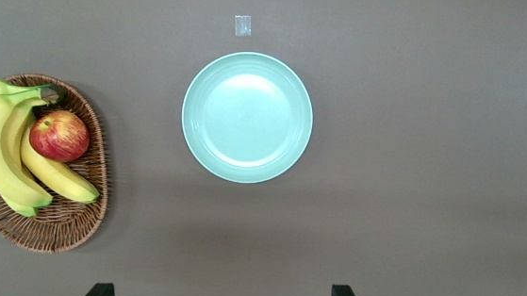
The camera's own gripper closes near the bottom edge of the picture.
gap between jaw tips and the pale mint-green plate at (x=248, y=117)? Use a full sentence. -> The distance from the fingertips to the pale mint-green plate at (x=248, y=117) is 425 millimeters.
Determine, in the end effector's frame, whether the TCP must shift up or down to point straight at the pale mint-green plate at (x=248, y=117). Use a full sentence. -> For pointing at the pale mint-green plate at (x=248, y=117), the required vertical shift in the tool frame is up.
